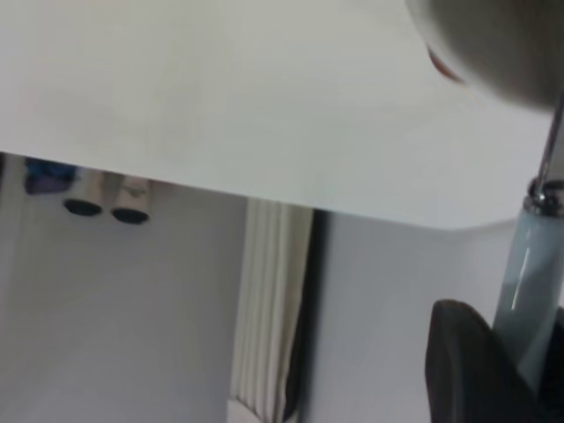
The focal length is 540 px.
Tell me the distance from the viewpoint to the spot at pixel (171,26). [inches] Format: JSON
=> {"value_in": 10.7}
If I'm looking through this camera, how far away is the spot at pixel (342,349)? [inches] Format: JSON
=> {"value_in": 39.6}
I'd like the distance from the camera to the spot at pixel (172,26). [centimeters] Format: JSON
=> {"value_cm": 27.1}
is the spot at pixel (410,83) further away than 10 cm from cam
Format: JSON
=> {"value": true}
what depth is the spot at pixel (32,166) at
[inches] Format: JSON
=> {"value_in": 56.3}
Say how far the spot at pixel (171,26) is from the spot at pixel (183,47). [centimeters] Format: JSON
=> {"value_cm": 1.8}
